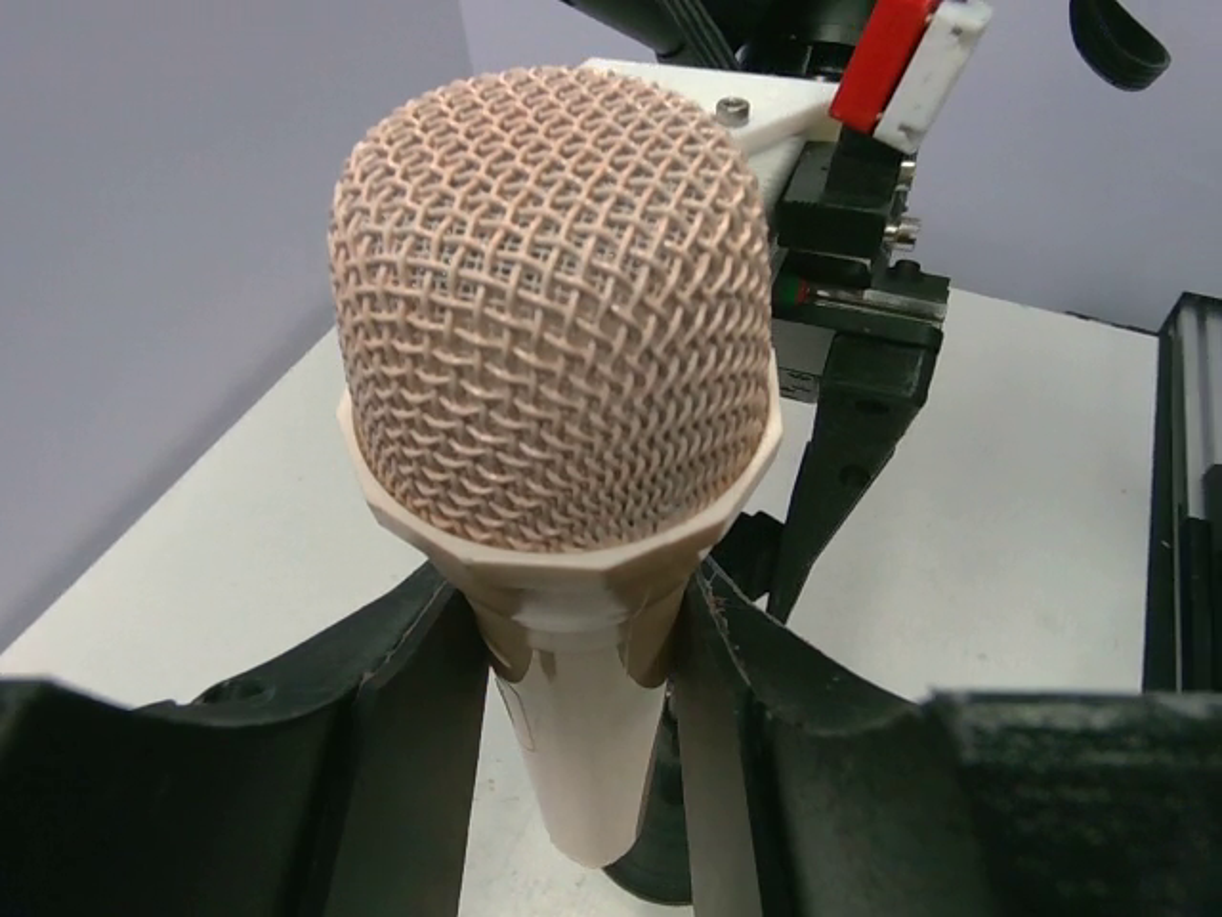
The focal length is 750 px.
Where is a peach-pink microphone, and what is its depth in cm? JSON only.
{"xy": [562, 409], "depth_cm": 6.5}
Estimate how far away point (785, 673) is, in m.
0.081
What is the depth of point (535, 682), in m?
0.116
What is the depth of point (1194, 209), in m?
0.626
